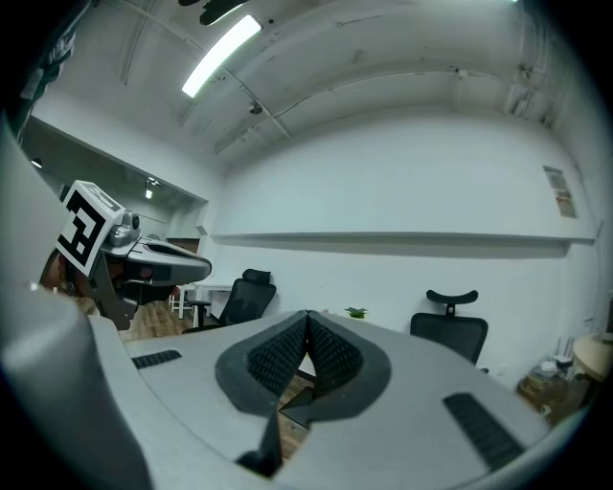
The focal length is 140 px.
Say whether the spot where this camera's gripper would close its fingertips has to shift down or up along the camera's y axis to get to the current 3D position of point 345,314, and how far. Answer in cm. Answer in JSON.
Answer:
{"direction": "down", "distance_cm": 52.3}

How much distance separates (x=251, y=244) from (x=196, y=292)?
2.974ft

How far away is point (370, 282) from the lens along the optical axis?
1.105 meters

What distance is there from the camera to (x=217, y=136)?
2.091 metres

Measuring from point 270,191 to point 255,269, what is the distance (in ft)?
3.256

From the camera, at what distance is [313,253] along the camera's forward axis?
4.634 ft

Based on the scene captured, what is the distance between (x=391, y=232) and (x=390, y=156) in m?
0.720

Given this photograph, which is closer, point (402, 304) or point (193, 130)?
point (402, 304)

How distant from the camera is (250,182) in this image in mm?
2040

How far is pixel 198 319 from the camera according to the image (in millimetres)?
1010

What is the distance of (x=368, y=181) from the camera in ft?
3.734

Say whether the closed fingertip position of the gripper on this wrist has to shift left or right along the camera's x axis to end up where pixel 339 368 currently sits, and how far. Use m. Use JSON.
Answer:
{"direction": "right", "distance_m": 0.025}

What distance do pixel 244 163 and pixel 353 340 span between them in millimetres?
3017

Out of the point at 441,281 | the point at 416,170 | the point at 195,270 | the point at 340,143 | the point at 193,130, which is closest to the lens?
the point at 195,270

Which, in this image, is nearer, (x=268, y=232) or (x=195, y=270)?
(x=195, y=270)

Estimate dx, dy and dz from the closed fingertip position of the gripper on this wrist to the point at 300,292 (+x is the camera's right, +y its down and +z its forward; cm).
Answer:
(-7.6, 40.5, 128.0)

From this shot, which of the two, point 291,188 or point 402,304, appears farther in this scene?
point 291,188

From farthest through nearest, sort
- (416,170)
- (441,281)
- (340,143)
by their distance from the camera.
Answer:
(340,143), (416,170), (441,281)

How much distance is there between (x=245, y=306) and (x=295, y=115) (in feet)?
7.807

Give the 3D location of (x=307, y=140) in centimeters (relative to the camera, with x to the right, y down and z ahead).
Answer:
(-1.1, -138.1, 165.6)

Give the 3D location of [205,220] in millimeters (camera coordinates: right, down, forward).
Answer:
(-1889, -462, 2319)

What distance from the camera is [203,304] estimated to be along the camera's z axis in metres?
1.042

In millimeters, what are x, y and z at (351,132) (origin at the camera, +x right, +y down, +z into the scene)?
(482, -1264, 1347)

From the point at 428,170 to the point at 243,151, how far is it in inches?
111.71

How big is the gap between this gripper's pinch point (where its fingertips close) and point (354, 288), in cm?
115.6

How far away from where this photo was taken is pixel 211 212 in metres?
2.401

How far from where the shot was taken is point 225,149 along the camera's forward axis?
223.9cm
